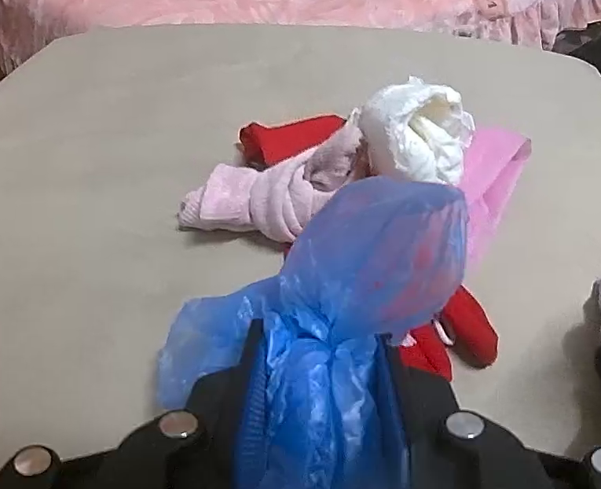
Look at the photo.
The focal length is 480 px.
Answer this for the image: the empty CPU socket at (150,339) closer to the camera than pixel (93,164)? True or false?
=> No empty CPU socket in view, so I can't say.
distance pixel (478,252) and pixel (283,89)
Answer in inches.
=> About 7.6 inches apart.
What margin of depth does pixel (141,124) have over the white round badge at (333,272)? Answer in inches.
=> There isn't a white round badge in this view.
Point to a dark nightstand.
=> This photo doesn't show any dark nightstand.
